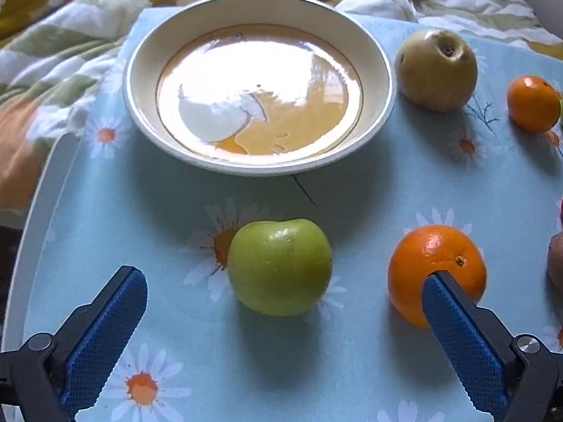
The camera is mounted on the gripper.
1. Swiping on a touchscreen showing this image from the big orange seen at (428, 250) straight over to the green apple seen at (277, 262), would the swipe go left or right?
left
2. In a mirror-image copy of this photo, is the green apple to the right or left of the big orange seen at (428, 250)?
right
